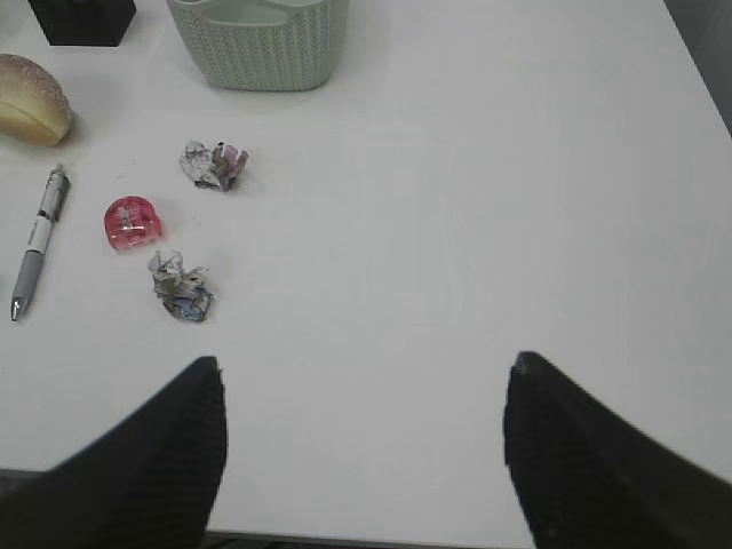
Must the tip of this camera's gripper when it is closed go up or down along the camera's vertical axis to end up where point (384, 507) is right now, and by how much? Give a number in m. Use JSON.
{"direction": "down", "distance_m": 0.116}

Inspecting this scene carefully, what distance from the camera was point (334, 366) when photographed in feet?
1.189

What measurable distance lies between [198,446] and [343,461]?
0.800 ft

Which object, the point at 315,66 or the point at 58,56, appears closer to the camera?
the point at 315,66

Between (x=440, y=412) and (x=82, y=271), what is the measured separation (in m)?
0.273

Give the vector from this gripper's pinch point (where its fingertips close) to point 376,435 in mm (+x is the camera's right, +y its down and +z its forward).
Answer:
(6, 84, 215)

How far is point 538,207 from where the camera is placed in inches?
17.38

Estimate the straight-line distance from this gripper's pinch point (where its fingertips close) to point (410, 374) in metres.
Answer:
0.245

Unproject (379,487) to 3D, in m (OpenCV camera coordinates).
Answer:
(0.006, 0.133, 0.318)

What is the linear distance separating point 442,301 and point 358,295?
5.8 centimetres

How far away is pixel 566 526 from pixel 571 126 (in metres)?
0.460

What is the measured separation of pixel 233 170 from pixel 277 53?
0.388ft

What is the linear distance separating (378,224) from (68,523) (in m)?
0.375

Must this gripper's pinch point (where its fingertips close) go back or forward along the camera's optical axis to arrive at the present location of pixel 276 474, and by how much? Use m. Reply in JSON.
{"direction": "forward", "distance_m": 0.202}

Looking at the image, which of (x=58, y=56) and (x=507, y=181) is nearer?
(x=507, y=181)

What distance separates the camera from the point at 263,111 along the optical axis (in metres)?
0.516

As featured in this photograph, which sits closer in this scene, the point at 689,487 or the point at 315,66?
the point at 689,487

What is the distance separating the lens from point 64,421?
343 mm

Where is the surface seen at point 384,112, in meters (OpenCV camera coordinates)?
(0.015, -0.128, 0.513)

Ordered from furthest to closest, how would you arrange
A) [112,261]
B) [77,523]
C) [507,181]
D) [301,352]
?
[507,181], [112,261], [301,352], [77,523]

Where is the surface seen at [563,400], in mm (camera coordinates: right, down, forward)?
(33, 25, 95)

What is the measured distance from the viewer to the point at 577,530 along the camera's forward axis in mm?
86

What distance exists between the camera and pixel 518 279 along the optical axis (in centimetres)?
40.1

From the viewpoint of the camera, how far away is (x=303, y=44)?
1.580 feet

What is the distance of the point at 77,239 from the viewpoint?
0.427m

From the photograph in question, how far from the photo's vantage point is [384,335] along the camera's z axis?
375 millimetres

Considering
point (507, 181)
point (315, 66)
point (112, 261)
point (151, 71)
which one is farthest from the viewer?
point (151, 71)
